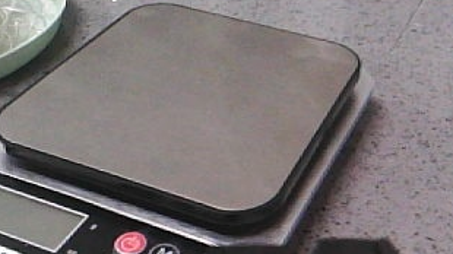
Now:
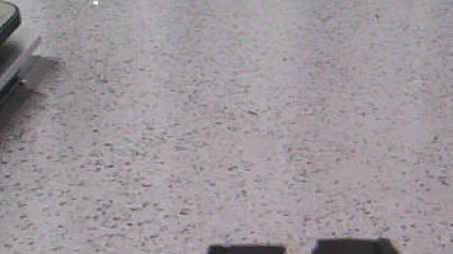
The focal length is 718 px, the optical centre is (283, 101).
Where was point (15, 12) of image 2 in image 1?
[356, 65]
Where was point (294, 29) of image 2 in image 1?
out of view
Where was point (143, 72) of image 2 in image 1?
out of view
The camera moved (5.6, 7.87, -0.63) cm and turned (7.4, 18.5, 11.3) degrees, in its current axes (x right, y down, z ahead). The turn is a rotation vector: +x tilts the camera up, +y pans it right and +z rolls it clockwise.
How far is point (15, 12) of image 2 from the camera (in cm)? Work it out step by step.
Same point in image 1: (356, 65)
Lens distortion: small
Corrected for the turn = (356, 65) rotated by (-7.4, -18.5, -11.3) degrees = (123, 168)
Disparity in y = 168 - 12 = 156 px
Pixels from centre = 168 - 101 = 67 px
Depth = (focal length * move down - pixels from centre * move ahead) / disparity = (718 * 7.87 - 67 * (-0.63)) / 156 = (5650.66 - (-42.21)) / 156 = 5692.87 / 156 = 36.5 cm
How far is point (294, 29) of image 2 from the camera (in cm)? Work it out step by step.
Same point in image 1: out of view, so can't triangulate
Estimated depth ≈ 46.3 cm
